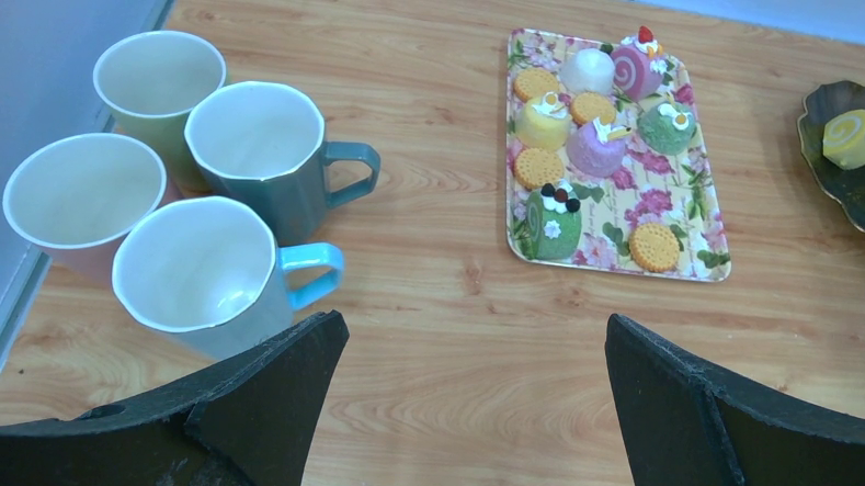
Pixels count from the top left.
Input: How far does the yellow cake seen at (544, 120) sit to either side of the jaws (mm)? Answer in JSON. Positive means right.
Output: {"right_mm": 68}
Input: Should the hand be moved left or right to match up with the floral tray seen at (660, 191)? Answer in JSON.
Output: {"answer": "right"}
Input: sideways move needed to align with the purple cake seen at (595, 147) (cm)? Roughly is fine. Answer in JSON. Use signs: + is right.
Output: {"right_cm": 12}
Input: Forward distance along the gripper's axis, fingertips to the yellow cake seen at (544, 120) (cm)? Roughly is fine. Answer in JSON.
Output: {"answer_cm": 32}
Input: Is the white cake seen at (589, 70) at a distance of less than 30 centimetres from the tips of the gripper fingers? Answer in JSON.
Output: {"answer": false}
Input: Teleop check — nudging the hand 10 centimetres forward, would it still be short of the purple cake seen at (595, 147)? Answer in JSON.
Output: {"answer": true}
